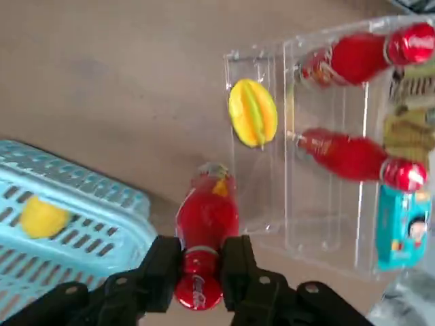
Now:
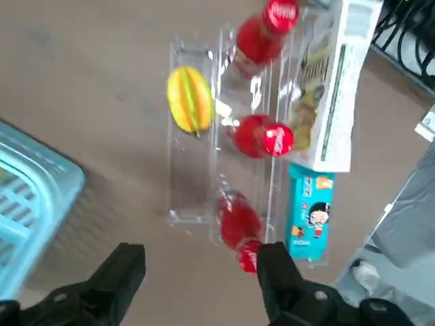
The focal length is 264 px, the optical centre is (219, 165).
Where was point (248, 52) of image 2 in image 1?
[346, 74]
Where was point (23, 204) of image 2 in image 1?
[93, 237]
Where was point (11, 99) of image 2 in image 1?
[68, 134]
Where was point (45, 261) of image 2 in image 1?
hidden
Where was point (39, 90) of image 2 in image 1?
[94, 121]
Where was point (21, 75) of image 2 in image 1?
[74, 108]
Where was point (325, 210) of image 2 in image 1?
[424, 222]
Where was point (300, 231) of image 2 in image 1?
[399, 244]
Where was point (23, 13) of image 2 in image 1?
[68, 44]
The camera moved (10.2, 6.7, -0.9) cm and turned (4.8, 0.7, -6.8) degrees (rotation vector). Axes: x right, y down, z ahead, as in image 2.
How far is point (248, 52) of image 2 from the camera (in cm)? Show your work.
Same point in image 1: (346, 74)
Lens distortion: small
With the camera's turn undone = (346, 74) rotated by (-4.8, -0.7, 6.8) degrees = (348, 113)
Disparity in x = 348 - 248 = 100 px
Pixels from centre = 348 - 219 = 129 px
Depth = (focal length · move right - pixels from centre · move ahead) / disparity = (264 · 10.2 - 129 · (-0.9)) / 100 = (2692.8 - (-116.1)) / 100 = 2808.9 / 100 = 28.1 cm
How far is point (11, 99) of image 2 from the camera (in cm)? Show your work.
Same point in image 1: (68, 134)
Lens distortion: small
With the camera's turn undone = (68, 134) rotated by (-4.8, -0.7, 6.8) degrees = (69, 138)
Disparity in x = 69 - 11 = 58 px
Pixels from centre = 69 - 219 = -150 px
Depth = (focal length · move right - pixels from centre · move ahead) / disparity = (264 · 10.2 - (-150) · (-0.9)) / 58 = (2692.8 - 135) / 58 = 2557.8 / 58 = 44.1 cm
